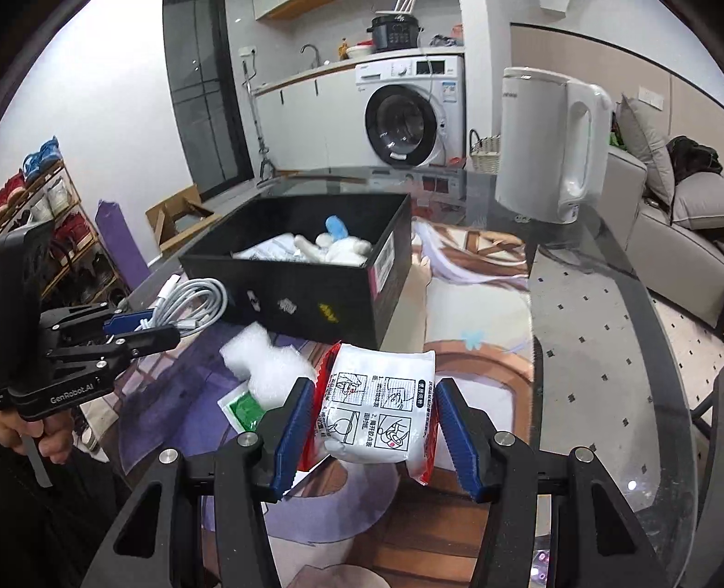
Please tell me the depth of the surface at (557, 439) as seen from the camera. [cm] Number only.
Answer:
47
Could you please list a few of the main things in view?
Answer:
Black box, packet, coiled cable, kettle, washing machine, shoes, sofa
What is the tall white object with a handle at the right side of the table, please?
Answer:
Kettle
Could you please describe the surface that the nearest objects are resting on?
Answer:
They are on a glass-topped table partly covered by a colourful illustrated mat.
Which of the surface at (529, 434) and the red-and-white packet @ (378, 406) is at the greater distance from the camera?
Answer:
surface at (529, 434)
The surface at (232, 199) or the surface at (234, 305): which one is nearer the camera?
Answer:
surface at (234, 305)
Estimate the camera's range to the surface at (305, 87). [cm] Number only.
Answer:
159
